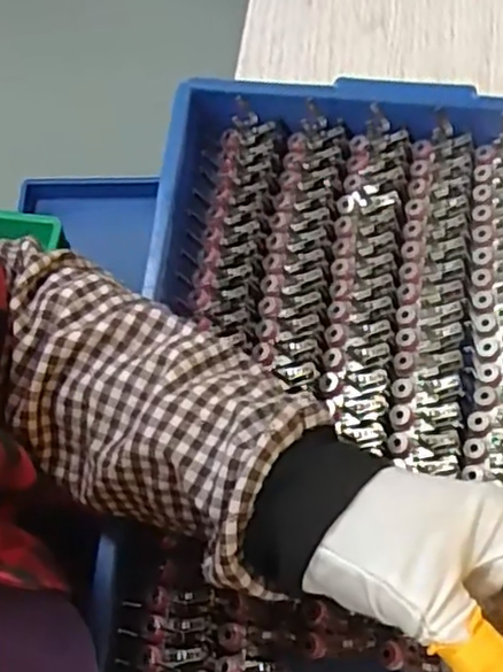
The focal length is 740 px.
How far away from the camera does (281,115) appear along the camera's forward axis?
1.618ft

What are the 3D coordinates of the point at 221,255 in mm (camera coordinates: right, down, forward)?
(-19, -47, 452)

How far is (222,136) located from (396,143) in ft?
0.368

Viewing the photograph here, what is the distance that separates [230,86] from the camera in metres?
0.484

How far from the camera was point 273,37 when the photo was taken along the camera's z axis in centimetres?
57.1

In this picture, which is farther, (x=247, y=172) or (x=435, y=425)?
(x=247, y=172)

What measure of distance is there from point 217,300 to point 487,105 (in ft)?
0.699

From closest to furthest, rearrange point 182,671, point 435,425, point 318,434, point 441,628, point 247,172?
point 441,628, point 318,434, point 182,671, point 435,425, point 247,172

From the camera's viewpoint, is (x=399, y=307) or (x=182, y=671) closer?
(x=182, y=671)

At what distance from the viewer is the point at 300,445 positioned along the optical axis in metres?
0.277

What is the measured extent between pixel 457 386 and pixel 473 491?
5.96 inches

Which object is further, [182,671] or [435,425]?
[435,425]

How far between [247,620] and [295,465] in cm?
12.8

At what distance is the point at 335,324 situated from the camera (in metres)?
0.432

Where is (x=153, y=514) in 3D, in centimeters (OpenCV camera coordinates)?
(-4.5, 8.2, 32.6)

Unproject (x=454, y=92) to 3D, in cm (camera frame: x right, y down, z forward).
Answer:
(12.6, -15.0, 48.5)

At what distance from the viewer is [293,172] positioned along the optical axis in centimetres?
48.6

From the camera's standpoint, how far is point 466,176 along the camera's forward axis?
48.2cm

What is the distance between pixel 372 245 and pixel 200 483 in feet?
0.737

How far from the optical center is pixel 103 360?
33.1 centimetres

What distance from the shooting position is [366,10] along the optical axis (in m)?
0.573

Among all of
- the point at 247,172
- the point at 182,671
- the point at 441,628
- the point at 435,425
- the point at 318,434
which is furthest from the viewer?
the point at 247,172

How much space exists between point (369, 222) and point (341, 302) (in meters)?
0.059
